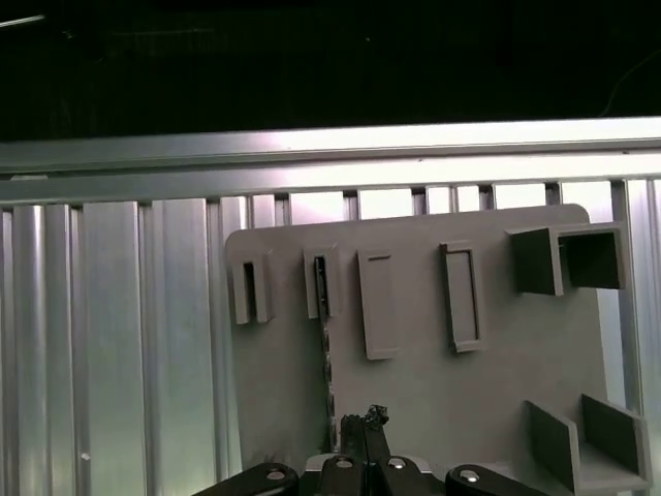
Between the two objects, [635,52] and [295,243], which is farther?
[635,52]

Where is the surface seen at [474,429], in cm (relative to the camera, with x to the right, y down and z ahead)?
(8.2, 9.9, 22.8)

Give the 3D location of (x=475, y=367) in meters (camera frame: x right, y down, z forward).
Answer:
(0.082, 0.064, 0.228)

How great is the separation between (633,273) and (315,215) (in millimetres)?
191

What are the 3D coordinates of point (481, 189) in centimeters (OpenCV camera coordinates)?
(9.0, -3.8, 24.1)

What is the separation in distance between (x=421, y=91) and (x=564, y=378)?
0.904 meters

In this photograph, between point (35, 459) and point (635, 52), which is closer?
point (35, 459)

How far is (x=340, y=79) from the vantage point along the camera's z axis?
99.7 cm

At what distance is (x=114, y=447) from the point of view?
230 millimetres

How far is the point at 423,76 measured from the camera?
100.1cm

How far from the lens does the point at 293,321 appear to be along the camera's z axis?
0.746ft

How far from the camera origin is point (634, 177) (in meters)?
0.241

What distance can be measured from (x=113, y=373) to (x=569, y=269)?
26.6 centimetres

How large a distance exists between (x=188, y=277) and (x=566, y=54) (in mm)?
1147

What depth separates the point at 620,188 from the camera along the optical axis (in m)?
0.242

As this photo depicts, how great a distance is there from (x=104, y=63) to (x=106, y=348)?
1.004 m

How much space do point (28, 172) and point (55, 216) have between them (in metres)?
0.030

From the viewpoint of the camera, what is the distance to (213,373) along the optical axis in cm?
23.1

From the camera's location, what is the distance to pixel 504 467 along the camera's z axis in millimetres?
225

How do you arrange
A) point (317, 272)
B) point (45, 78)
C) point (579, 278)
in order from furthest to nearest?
point (45, 78)
point (579, 278)
point (317, 272)

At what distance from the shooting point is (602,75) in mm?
1006

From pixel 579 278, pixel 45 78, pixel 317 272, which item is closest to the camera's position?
pixel 317 272

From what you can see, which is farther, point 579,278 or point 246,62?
point 246,62
